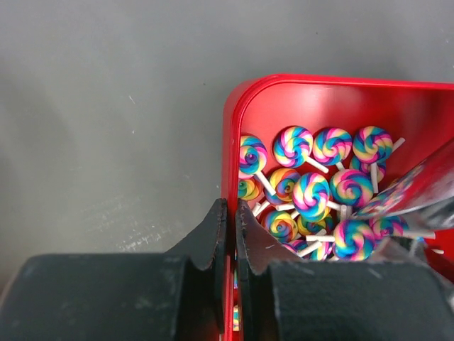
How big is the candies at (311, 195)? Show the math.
Physical size ≈ 3.3 cm
Endpoints: (311, 172), (311, 221)
Size in the image = 221 − 172 = 49 px
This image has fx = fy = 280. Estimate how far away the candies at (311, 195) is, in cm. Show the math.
Depth = focal length × physical size ÷ size in the image = 280 × 3.3 ÷ 49 = 18.9 cm
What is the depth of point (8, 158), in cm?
19.9
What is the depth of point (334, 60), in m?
0.20
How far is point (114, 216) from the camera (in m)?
0.21
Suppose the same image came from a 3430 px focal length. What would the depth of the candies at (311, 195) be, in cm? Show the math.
Depth = focal length × physical size ÷ size in the image = 3430 × 3.3 ÷ 49 = 231.0 cm
